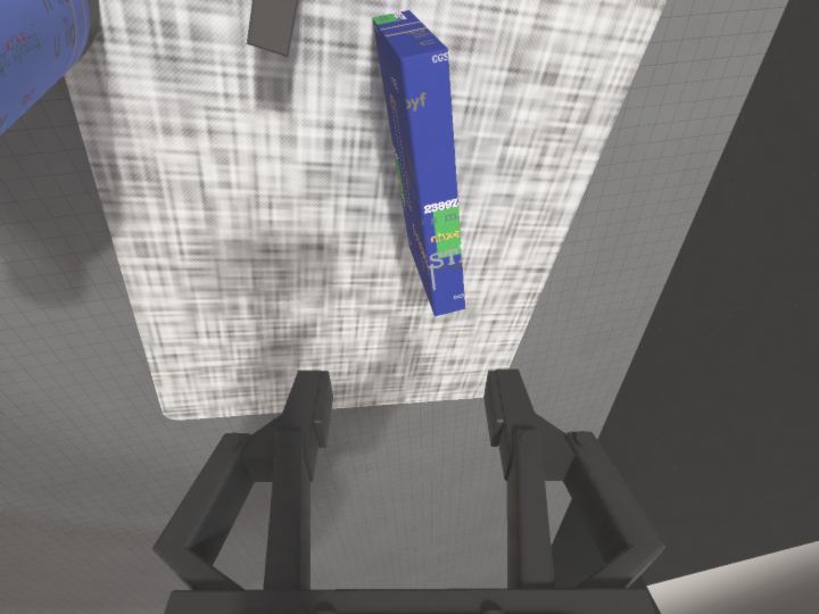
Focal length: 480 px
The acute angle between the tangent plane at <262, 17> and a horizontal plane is 0 degrees.
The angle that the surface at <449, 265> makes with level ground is 0 degrees.
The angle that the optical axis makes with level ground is 46 degrees.
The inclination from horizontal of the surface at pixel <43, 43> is 90 degrees.
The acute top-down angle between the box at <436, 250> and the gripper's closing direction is 82 degrees.
